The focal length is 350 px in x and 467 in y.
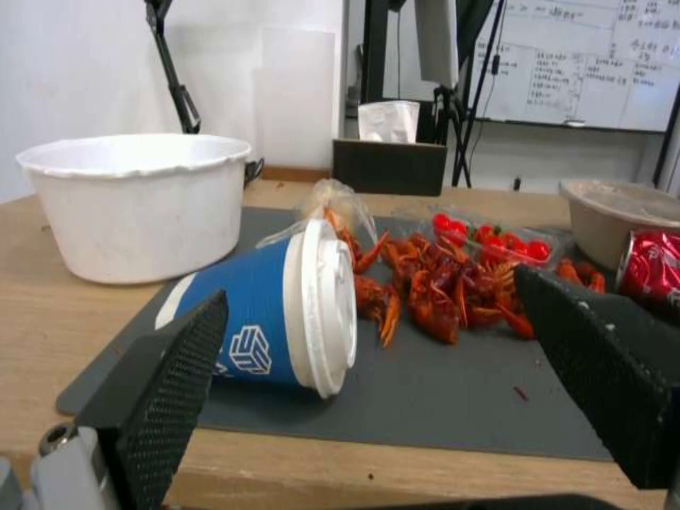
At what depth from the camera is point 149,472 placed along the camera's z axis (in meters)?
0.072

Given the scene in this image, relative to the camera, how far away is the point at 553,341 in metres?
0.097

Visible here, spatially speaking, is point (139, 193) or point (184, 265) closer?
point (139, 193)

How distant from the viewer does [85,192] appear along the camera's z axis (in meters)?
0.297

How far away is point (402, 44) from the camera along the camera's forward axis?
2.308 meters

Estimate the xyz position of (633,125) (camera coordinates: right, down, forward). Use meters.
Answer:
(2.081, -0.706, 2.410)

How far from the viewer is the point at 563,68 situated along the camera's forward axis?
2285 mm

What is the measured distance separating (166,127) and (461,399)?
775 mm

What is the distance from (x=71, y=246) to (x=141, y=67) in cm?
54.0

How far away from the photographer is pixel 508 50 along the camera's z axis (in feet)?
7.402

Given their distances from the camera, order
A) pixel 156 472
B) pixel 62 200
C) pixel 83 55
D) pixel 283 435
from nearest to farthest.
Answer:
pixel 156 472, pixel 283 435, pixel 62 200, pixel 83 55

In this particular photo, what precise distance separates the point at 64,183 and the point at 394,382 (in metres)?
0.305

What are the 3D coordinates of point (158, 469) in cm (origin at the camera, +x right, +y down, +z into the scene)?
(-4.0, 3.5, 7.5)

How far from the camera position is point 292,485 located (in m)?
0.182

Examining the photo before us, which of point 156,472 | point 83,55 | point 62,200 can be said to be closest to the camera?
point 156,472

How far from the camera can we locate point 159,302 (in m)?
0.323

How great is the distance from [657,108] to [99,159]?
3.259 meters

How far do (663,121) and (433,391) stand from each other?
3.206 metres

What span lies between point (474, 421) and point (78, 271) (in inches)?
14.67

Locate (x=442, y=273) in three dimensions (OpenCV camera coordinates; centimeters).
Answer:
(9.9, 1.1, 33.2)

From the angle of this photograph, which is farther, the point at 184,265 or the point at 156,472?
the point at 184,265

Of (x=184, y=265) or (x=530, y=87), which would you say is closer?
(x=184, y=265)

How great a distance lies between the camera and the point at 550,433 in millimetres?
218
